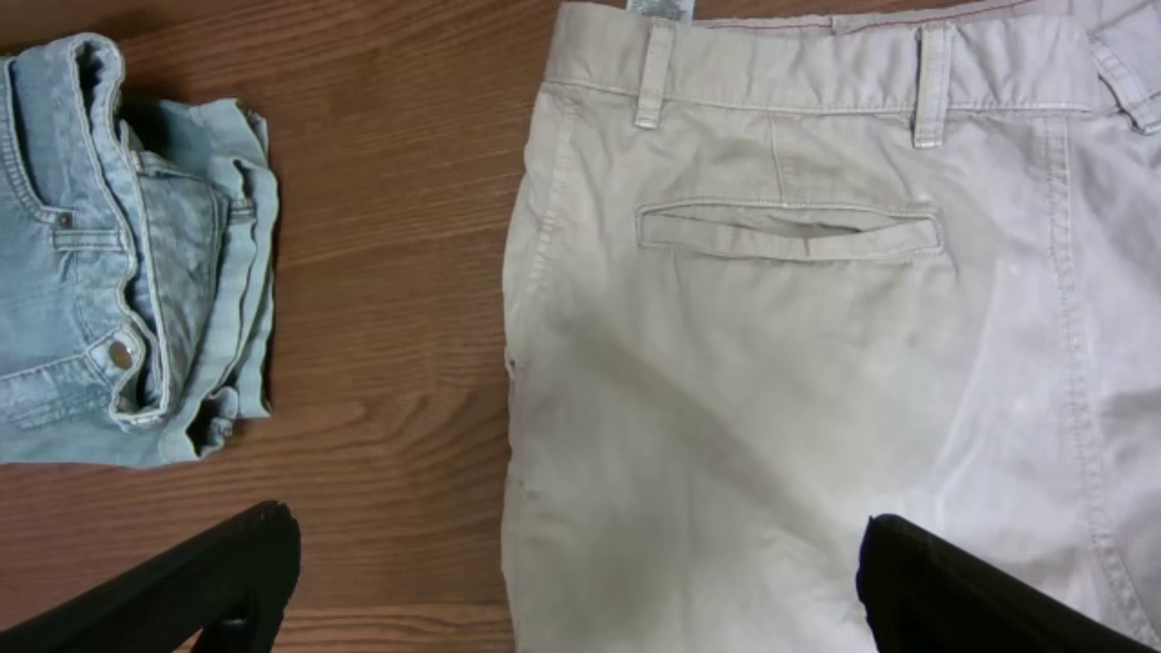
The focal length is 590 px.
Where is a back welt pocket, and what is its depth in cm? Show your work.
Position in the image: (712, 225)
Edges: (637, 225), (939, 236)
Span in pixels = √((939 − 637)² + (236 − 225)²) = 302 px
True span ≈ 15.5 cm
Depth = focal length × true span ÷ span in pixels = 590 × 15.5 ÷ 302 = 30.3 cm
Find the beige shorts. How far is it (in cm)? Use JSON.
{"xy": [831, 263], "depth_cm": 30.7}
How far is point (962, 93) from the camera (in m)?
0.297
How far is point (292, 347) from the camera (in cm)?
36.0
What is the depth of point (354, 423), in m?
0.352
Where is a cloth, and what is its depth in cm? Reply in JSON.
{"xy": [138, 193], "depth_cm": 30.4}
